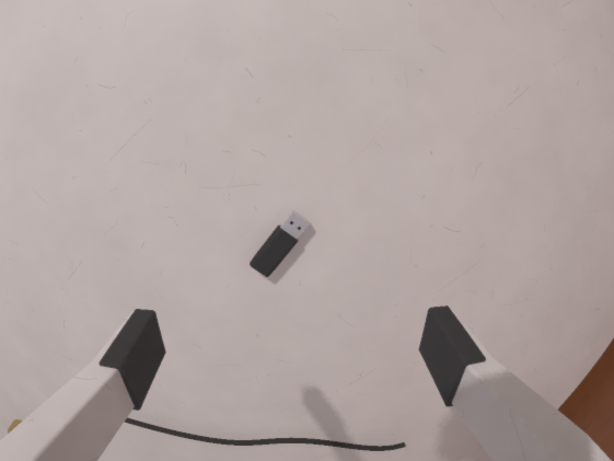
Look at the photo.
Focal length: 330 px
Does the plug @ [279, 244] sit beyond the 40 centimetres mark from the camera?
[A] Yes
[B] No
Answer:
[B] No
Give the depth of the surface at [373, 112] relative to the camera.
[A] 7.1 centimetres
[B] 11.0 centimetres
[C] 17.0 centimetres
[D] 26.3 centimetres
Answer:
[C] 17.0 centimetres
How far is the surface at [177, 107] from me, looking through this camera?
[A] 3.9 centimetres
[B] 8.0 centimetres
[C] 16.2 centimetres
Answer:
[C] 16.2 centimetres
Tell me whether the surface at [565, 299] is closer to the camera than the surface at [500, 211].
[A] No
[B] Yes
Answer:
[A] No
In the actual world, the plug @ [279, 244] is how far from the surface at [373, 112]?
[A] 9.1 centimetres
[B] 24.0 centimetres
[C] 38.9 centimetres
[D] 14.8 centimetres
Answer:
[A] 9.1 centimetres
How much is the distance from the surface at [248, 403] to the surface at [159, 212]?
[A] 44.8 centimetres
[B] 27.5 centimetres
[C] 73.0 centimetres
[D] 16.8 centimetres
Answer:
[D] 16.8 centimetres
